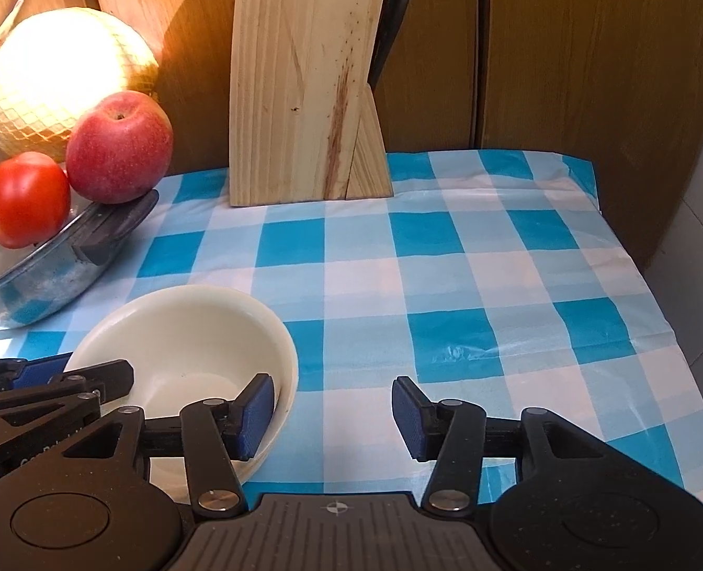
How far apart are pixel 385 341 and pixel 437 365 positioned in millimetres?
37

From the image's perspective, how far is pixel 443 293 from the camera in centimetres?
27.3

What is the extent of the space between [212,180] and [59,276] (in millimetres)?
208

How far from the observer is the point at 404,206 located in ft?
1.136

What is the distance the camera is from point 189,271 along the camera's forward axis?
30.6cm

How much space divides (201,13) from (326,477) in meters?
0.392

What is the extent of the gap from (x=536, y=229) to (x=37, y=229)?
1.291 ft

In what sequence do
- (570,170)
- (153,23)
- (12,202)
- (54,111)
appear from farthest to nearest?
(570,170) → (153,23) → (54,111) → (12,202)

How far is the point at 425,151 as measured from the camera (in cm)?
40.7

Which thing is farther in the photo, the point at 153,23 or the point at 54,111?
the point at 153,23

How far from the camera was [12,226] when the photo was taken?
18.2 centimetres

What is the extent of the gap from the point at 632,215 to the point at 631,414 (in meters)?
0.405

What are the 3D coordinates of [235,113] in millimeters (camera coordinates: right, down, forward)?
(-95, -144, 293)

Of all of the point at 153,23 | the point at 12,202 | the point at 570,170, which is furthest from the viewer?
the point at 570,170

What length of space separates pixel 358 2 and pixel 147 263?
279mm

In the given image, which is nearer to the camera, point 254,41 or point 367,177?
point 254,41

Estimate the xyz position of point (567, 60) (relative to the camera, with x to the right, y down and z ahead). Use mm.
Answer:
(229, -237, 315)

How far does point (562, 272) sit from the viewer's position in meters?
0.281

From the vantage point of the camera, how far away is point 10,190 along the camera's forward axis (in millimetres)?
174

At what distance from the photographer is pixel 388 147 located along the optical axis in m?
0.408

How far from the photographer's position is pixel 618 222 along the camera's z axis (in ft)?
1.561

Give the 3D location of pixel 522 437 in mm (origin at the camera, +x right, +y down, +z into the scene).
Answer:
(41, 36, 81)

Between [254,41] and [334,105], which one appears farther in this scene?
[334,105]
